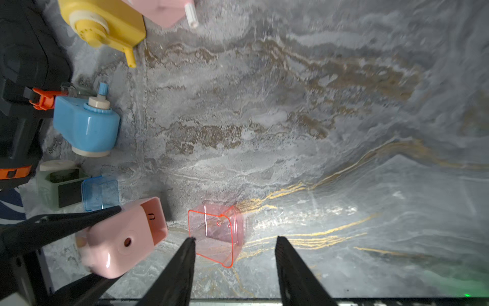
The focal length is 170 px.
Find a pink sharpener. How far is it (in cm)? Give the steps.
Location: (118, 242)
Edge pixels: (112, 216), (138, 262)
Size in the image = √((138 − 112)² + (262 − 216)²) = 53 px
Physical size ≈ 5.3 cm
Distance = focal length × physical size ÷ size in the image = 170 × 5.3 ÷ 53 = 17.0 cm
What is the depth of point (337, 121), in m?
0.162
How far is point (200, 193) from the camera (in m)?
0.232
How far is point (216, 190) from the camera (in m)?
0.222
